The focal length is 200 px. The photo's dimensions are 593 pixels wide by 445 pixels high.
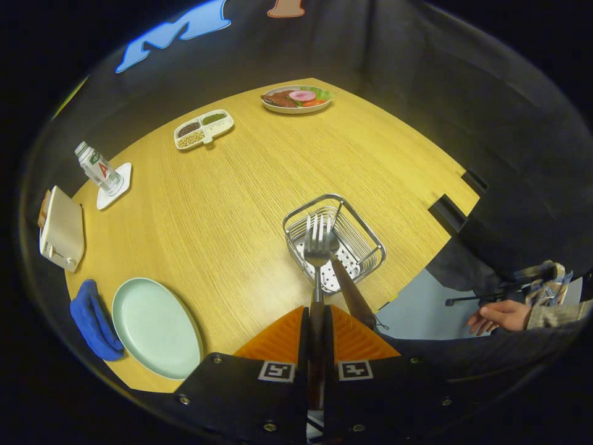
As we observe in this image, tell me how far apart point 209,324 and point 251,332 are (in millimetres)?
67

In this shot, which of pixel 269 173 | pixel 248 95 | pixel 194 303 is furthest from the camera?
pixel 248 95

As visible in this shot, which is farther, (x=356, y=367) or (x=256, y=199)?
(x=256, y=199)

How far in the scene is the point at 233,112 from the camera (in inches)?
19.53

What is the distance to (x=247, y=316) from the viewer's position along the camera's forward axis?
24.4 centimetres

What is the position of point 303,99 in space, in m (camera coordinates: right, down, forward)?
(0.007, -0.414, 0.479)

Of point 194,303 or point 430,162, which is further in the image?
point 430,162

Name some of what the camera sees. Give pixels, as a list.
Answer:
- wire holder (367, 238)

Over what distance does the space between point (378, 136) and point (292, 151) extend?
22.2 cm

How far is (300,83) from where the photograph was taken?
59.8 cm

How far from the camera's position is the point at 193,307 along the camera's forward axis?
246 mm

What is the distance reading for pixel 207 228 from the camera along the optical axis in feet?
1.022

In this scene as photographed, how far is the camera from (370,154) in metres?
0.383

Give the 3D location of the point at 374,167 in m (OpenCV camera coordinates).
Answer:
(0.154, -0.128, 0.364)

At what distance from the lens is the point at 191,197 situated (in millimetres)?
345

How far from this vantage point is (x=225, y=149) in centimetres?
41.0

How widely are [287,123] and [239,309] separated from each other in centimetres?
47.6

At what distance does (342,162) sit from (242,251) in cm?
26.5
